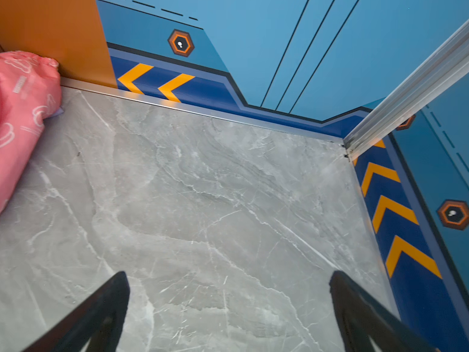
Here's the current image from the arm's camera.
On which side, left or right, of the fingers is the salmon-pink printed cloth near (x=12, y=80)?
=> To grasp the salmon-pink printed cloth near (x=12, y=80), the jaws have to slide left.
Question for the scene: gripper goes 0.13 metres ahead in its facing direction — is the salmon-pink printed cloth near (x=12, y=80) still beyond it?
=> yes
